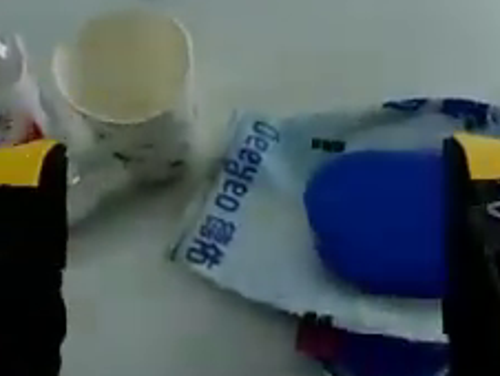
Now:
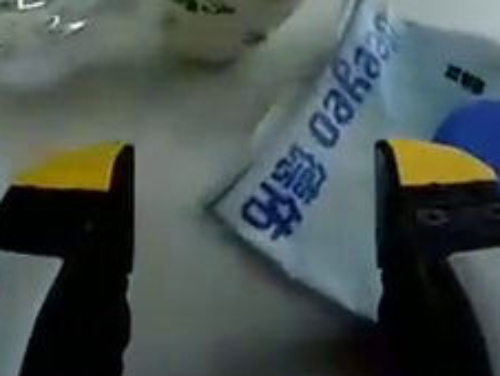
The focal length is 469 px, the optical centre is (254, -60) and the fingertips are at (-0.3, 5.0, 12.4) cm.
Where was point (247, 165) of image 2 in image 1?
[184, 231]
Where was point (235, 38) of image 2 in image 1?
[164, 166]
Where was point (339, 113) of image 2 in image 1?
[236, 191]
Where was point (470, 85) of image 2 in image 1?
[331, 148]
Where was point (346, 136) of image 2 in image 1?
[244, 203]
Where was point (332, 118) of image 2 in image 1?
[232, 195]
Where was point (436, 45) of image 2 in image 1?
[303, 128]
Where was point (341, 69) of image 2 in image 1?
[231, 166]
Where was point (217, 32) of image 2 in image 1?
[150, 167]
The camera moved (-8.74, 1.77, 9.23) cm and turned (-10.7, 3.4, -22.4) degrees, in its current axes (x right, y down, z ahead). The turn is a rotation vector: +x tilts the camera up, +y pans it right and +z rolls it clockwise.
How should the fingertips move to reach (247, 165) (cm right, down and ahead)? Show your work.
Same point in image 1: (184, 231)
Lens distortion: too large to triangulate
Estimated depth: about 12.1 cm
Right of the camera: about -0.2 cm
Down from the camera: about 6.3 cm
From the fingertips = (right, down, depth) - fingertips = (-0.2, 6.3, 12.1) - (-0.3, 5.0, 12.4) = (0.1, 1.3, -0.3) cm
Is that point where the fingertips would close? maybe
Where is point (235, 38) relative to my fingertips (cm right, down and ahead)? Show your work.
Same point in image 1: (164, 166)
Lens distortion: too large to triangulate
Estimated depth: about 13.6 cm
Right of the camera = (x - centre x) * depth / focal length = (235 - 254) * 13.6 / 469 = -0.6 cm
Down from the camera = (y - centre y) * depth / focal length = (38 - (-60)) * 13.6 / 469 = 2.8 cm
From the fingertips = (right, down, depth) - fingertips = (-0.6, 2.8, 13.6) - (-0.3, 5.0, 12.4) = (-0.3, -2.2, 1.2) cm
Is that point where the fingertips would close? no
